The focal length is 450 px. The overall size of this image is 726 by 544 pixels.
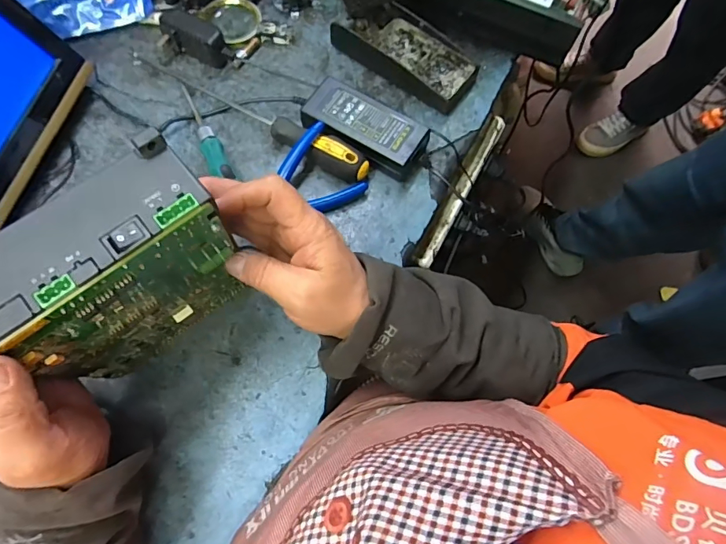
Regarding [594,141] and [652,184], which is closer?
[652,184]

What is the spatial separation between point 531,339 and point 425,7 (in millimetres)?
399

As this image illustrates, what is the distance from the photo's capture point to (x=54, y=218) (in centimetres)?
22.8

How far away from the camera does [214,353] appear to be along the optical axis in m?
0.42

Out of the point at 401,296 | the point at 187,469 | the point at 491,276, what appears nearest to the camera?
the point at 401,296

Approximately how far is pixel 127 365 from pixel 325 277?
0.635 feet

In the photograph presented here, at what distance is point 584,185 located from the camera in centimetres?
143.4

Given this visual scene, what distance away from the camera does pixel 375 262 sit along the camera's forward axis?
350 mm

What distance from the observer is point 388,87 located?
521 mm

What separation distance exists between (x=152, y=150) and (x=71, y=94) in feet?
1.05

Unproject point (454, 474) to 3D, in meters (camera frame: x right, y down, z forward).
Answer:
(0.047, 0.104, 0.232)

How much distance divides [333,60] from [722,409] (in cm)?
49.1

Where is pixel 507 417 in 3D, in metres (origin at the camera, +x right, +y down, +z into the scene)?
(0.089, 0.089, 0.279)

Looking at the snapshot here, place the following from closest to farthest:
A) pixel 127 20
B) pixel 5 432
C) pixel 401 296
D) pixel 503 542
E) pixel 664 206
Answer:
1. pixel 503 542
2. pixel 5 432
3. pixel 401 296
4. pixel 127 20
5. pixel 664 206

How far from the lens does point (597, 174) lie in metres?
1.48

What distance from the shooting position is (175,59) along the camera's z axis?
524 millimetres

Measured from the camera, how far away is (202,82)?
0.52m

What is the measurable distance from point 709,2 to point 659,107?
29.7 cm

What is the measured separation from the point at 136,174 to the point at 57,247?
0.173ft

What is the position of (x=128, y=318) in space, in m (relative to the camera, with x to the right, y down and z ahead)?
(-0.154, 0.031, 0.299)

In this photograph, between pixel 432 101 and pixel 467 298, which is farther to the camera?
pixel 432 101

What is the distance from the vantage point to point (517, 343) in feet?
1.21

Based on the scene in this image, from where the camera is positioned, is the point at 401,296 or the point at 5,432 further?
the point at 401,296
